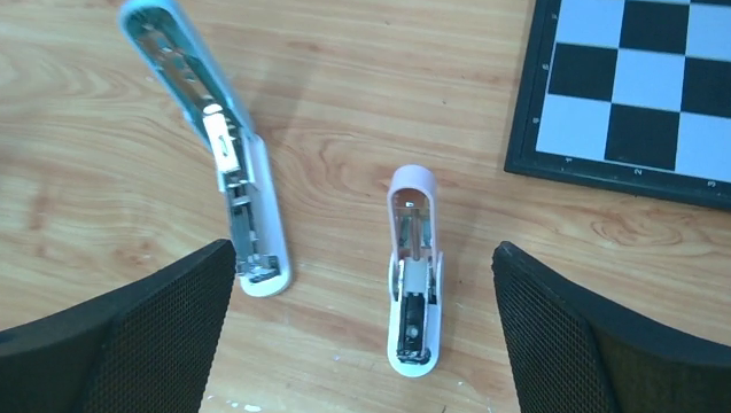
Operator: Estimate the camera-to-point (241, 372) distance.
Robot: 28.8 centimetres
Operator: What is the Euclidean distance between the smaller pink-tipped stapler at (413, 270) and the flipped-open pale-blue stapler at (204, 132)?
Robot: 14.8 centimetres
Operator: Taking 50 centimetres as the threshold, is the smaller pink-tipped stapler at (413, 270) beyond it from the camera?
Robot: no
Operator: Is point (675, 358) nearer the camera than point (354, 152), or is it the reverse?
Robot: point (675, 358)
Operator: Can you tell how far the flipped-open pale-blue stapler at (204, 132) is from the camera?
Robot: 29.5 centimetres
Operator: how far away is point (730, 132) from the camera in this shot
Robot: 25.1 centimetres
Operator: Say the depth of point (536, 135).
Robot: 27.2 centimetres
